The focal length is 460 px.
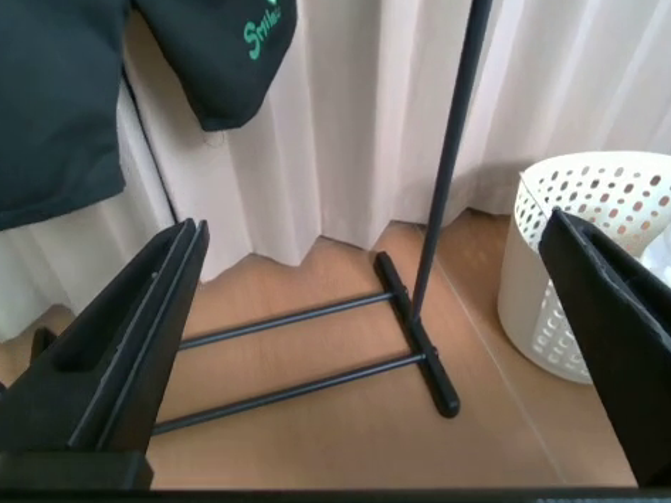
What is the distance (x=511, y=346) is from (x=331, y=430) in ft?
1.375

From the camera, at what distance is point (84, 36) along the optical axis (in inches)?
15.35

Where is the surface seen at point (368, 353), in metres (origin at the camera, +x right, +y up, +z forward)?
(0.068, -0.212, 0.975)

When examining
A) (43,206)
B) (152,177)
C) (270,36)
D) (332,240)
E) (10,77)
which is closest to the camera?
(10,77)

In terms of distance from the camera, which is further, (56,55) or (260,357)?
(260,357)

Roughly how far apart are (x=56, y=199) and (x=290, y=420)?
0.612m

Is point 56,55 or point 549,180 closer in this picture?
point 56,55

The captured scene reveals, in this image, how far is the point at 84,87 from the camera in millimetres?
403

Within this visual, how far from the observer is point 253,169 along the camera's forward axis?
2.967ft

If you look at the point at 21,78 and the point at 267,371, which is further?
the point at 267,371

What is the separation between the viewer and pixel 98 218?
2.909ft

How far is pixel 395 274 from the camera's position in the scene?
1077 millimetres

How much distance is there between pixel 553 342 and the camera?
33.55 inches

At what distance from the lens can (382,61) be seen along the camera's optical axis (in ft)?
2.661

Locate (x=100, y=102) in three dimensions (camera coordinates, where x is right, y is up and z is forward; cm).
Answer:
(-21.5, 13.6, 42.4)

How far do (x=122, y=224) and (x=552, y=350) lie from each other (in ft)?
2.810

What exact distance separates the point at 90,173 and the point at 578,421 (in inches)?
35.73

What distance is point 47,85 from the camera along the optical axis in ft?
1.201

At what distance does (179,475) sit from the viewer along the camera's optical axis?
0.817m

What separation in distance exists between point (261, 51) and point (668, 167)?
2.675 feet

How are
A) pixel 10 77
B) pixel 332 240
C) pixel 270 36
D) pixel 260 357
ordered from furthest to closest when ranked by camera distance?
pixel 332 240 > pixel 260 357 > pixel 270 36 > pixel 10 77

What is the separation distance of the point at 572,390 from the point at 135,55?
38.14 inches

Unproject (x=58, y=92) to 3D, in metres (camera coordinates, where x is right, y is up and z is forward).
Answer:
(-0.225, 0.130, 0.378)
